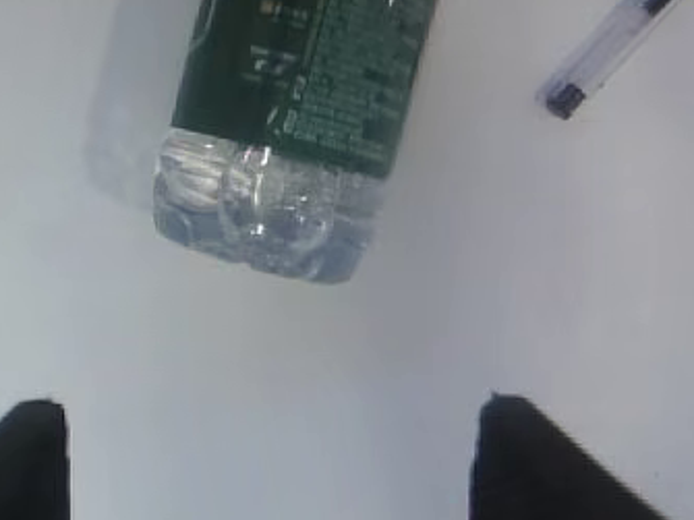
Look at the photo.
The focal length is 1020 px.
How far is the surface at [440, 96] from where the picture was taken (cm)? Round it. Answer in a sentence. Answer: The estimated depth of the surface at [440, 96] from the camera is 30 cm.
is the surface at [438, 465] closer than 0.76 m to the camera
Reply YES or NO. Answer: YES
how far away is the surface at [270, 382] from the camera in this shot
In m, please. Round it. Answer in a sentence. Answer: From the viewpoint of this photo, the surface at [270, 382] is 0.30 m away.
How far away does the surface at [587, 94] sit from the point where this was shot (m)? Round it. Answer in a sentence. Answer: The camera sees the surface at [587, 94] at a depth of 0.31 m.
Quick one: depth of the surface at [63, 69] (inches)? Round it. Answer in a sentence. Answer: Seen from the camera, the surface at [63, 69] lies at a depth of 11 in.
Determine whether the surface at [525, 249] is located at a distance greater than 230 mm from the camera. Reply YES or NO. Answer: YES
